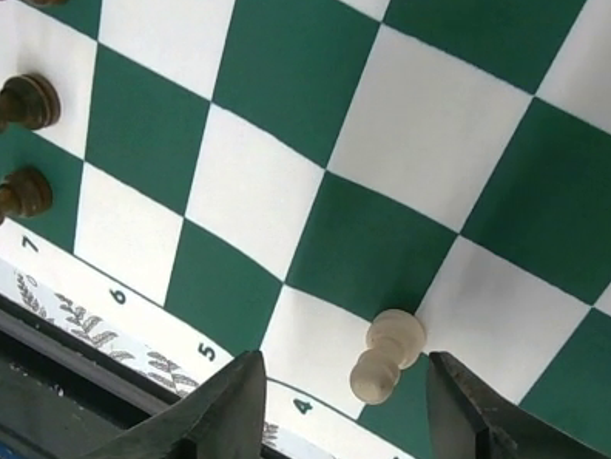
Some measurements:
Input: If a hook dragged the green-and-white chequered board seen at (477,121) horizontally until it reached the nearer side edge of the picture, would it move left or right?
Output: right
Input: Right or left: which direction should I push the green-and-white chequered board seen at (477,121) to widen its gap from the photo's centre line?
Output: right
